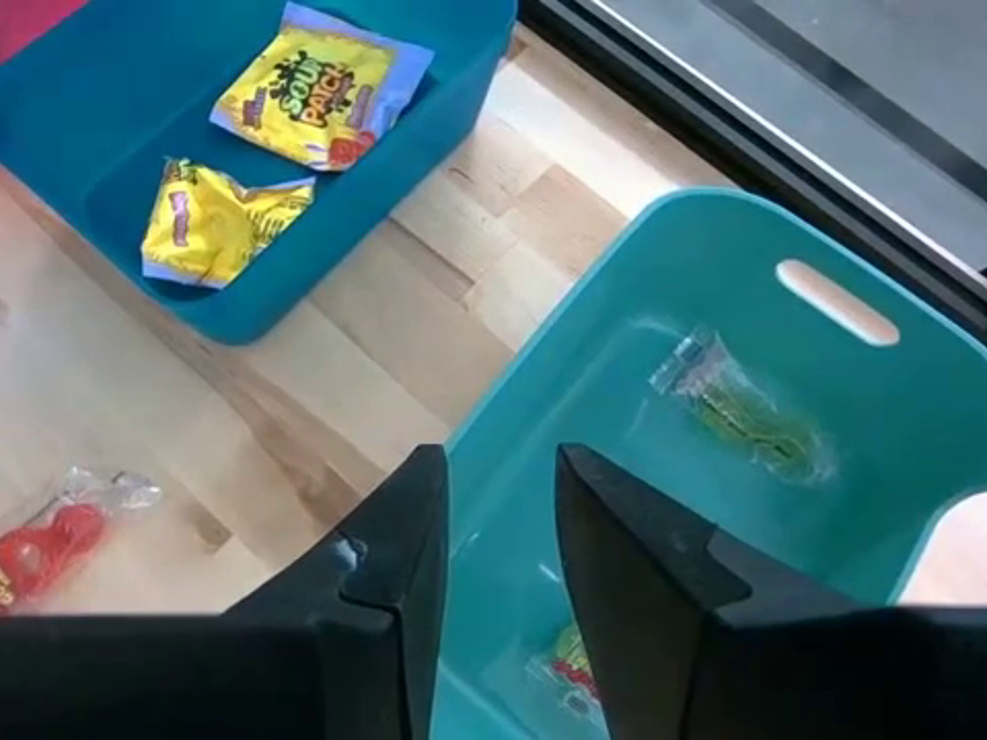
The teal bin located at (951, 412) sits 22.4 cm from the camera.
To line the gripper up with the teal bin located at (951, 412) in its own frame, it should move 15.8 cm right and 3.7 cm down.
